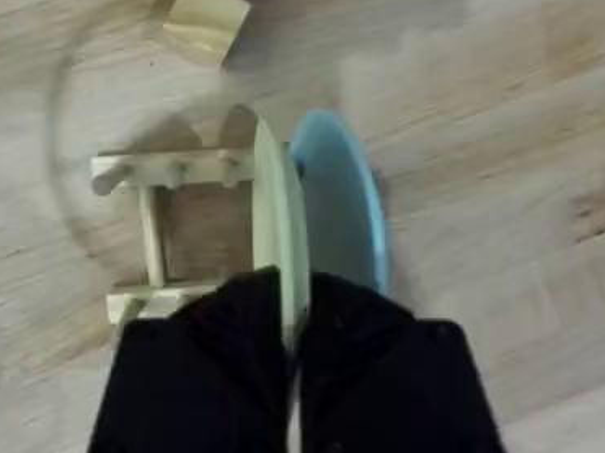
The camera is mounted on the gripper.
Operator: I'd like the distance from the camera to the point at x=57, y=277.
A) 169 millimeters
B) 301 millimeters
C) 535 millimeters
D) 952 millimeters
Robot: B) 301 millimeters
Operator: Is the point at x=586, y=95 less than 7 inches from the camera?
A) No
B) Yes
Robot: A) No
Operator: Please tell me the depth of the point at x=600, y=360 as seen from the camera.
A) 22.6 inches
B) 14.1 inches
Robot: B) 14.1 inches
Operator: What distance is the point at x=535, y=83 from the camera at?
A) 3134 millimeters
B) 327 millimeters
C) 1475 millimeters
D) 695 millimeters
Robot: B) 327 millimeters
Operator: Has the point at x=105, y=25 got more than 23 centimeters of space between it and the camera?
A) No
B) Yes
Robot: B) Yes
